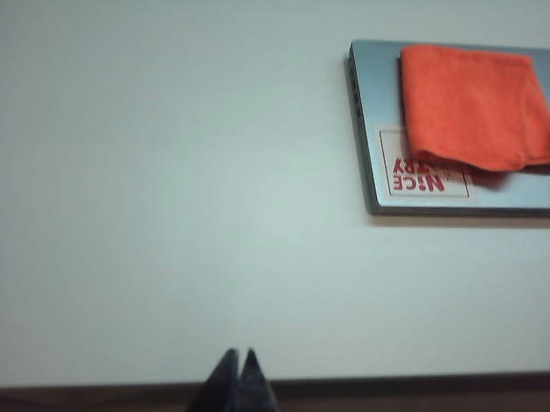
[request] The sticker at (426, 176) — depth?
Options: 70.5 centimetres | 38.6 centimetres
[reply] 38.6 centimetres
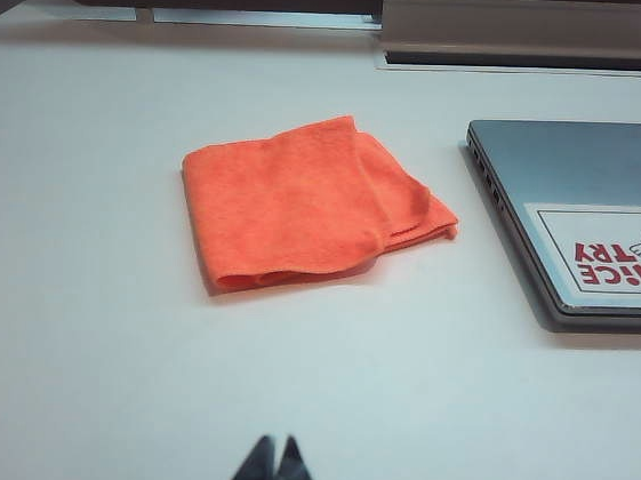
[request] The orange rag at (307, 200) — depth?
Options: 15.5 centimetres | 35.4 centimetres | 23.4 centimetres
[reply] 35.4 centimetres
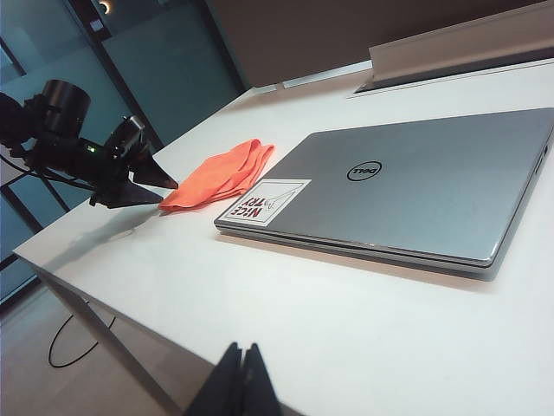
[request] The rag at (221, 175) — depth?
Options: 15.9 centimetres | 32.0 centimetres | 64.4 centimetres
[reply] 64.4 centimetres
